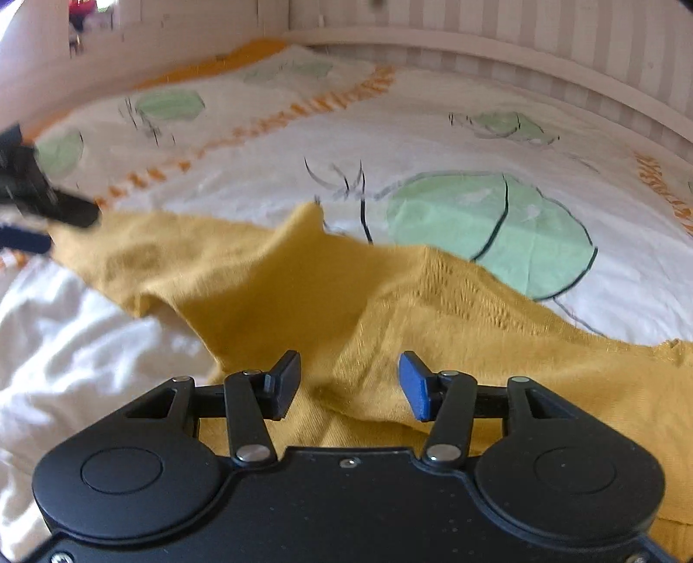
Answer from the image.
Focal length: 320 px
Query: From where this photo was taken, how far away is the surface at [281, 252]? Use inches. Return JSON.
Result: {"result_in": 7.6}
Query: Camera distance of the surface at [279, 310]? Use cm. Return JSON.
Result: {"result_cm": 17.9}
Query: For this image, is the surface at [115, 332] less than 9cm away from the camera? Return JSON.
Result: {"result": false}
